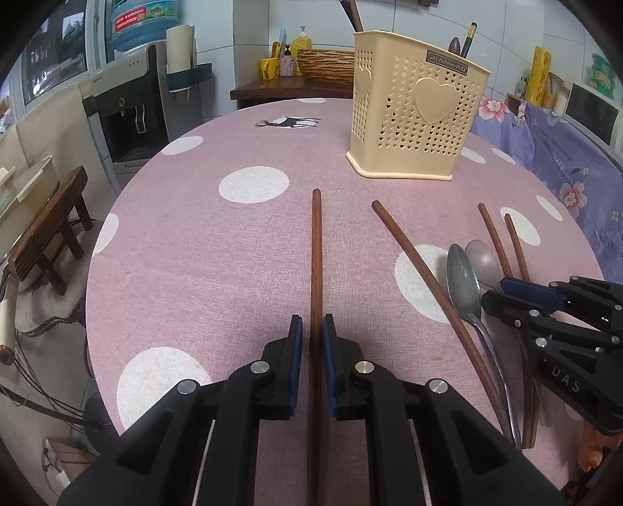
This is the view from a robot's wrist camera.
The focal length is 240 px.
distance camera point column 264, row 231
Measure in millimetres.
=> I'd say 179 mm.
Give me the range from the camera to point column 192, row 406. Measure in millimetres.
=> That's 55 mm.
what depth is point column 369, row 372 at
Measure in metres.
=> 0.072 m or so.
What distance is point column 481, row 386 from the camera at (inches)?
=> I'd estimate 4.1 in.
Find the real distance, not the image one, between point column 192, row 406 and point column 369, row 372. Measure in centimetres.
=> Roughly 5.7 cm in a straight line.
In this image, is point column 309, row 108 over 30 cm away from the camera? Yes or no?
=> yes
